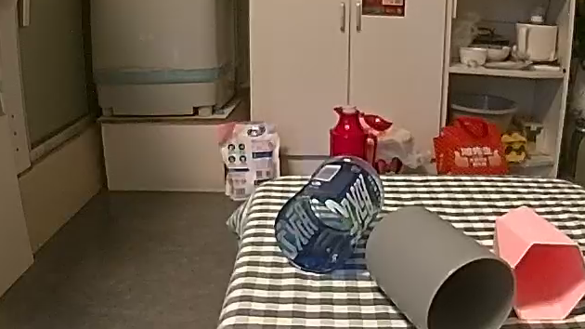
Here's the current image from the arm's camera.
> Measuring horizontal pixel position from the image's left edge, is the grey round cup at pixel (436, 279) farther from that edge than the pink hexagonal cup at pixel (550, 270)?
no
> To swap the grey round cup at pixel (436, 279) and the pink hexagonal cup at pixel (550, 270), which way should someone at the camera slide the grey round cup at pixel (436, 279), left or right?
right
